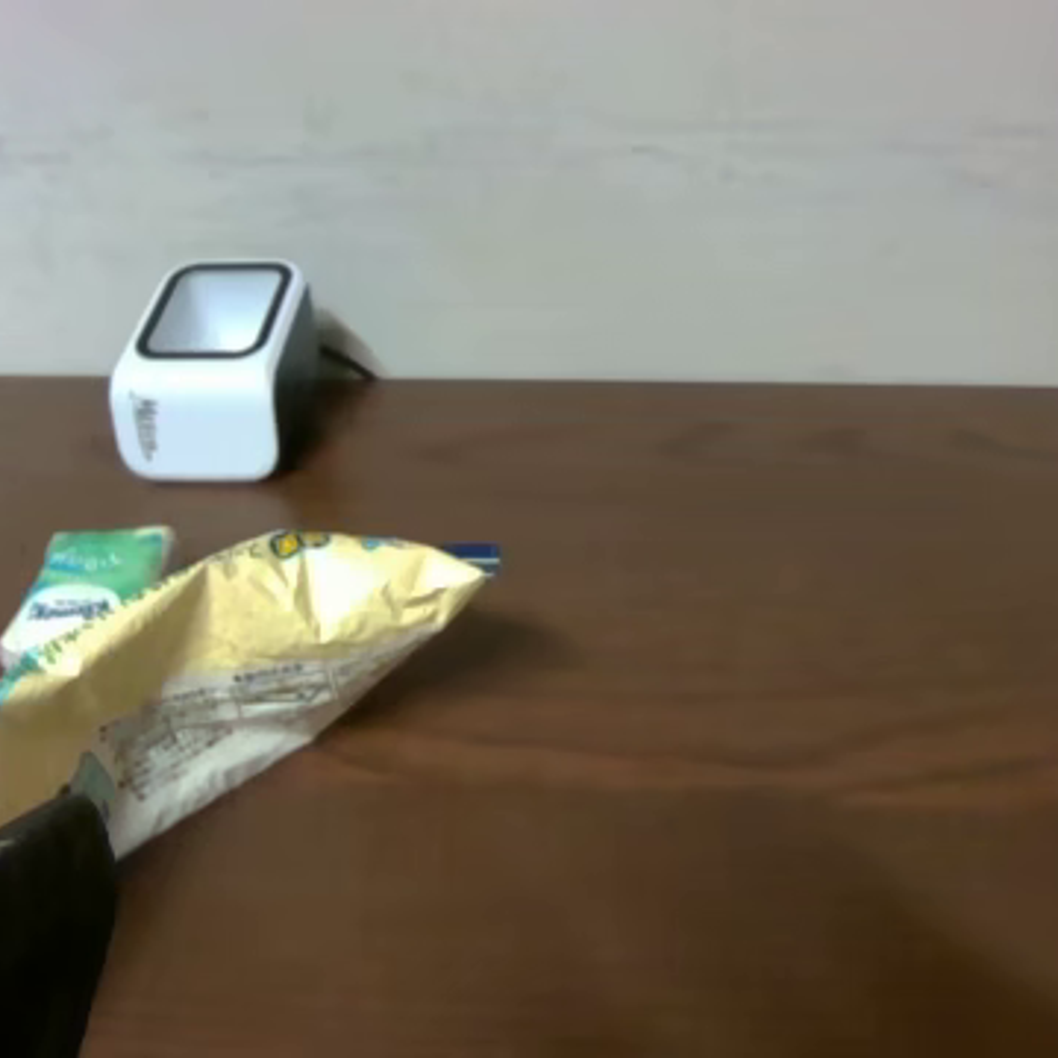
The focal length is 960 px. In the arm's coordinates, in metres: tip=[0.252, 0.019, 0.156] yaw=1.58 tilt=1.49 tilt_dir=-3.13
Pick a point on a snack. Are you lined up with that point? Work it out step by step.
Snack: at (148, 721)
Where the gripper would land if lowered vertically: below the image
Error right in the image ~ -0.133 m
Error up in the image ~ 0.150 m
Image right, in the arm's axes = (cos(yaw), sin(yaw)) = (cos(1.58), sin(1.58)) = (-0.009, 1.000)
Image up, in the arm's axes = (-sin(yaw), cos(yaw)) = (-1.000, -0.009)
Move = error right * image right + error up * image up = -0.133 * (-0.009, 1.000) + 0.150 * (-1.000, -0.009) = (-0.149, -0.134) m
Target = tip + move = (0.252, 0.019) + (-0.149, -0.134) = (0.103, -0.115) m
Length of the move = sqrt((-0.149)**2 + (-0.134)**2) = 0.200 m
Lined up (within 0.02 m)? 0.200 >= 0.02, so no
